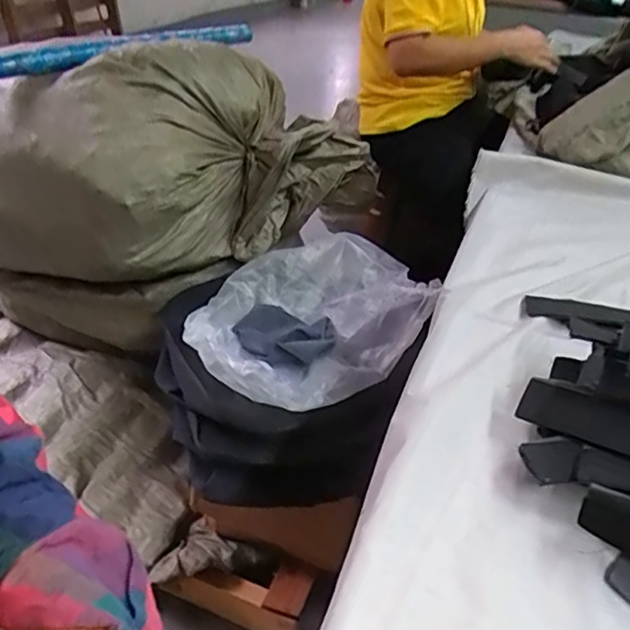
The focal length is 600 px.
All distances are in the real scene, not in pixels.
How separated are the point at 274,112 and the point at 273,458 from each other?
85.4cm

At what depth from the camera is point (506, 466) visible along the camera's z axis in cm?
50.0

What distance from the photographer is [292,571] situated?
1.103 metres

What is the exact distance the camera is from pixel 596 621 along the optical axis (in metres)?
0.390

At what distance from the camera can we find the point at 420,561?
420 millimetres

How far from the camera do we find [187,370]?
0.976 meters

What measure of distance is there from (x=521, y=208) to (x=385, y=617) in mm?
745

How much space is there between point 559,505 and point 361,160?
92.1 centimetres

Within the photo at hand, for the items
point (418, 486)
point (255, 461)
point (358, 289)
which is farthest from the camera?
point (358, 289)

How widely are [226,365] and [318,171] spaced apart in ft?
1.762

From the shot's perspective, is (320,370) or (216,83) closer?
(320,370)

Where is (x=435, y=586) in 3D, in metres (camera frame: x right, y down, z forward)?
(0.081, 0.182, 0.405)

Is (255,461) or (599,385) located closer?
(599,385)

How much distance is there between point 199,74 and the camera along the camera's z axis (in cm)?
116.6

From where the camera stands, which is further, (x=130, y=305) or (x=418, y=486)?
(x=130, y=305)

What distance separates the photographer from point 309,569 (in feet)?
3.594

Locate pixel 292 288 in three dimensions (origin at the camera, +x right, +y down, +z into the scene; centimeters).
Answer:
(-4.0, -4.9, 110.1)

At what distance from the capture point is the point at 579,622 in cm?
38.8

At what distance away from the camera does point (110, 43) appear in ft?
3.803

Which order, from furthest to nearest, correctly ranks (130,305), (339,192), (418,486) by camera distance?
1. (339,192)
2. (130,305)
3. (418,486)

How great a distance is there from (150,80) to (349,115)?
89.1cm

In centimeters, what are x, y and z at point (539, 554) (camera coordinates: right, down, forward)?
(16.0, 17.1, 43.1)

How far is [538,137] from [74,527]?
115.4 cm
